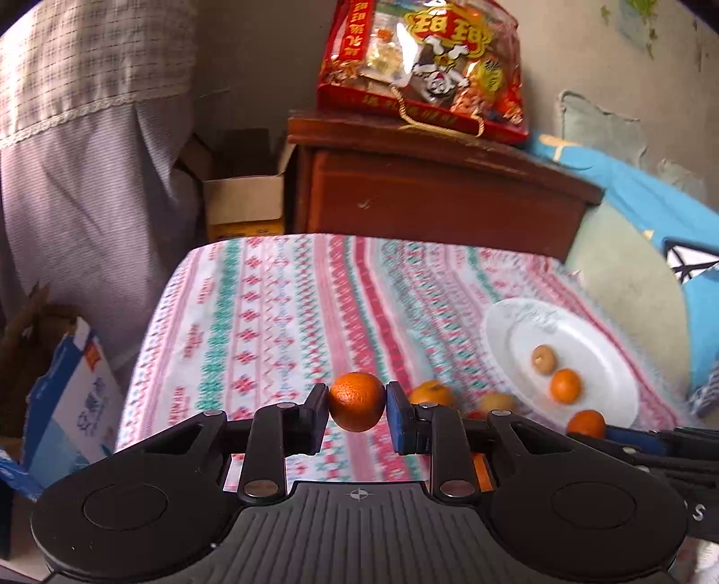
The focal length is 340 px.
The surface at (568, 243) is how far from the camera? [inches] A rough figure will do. 20
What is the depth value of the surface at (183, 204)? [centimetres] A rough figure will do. 44
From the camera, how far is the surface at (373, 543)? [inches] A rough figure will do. 2
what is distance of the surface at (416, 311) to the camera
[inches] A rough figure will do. 14
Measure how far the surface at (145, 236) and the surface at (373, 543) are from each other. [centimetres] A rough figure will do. 49
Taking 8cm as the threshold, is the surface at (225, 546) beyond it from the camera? no
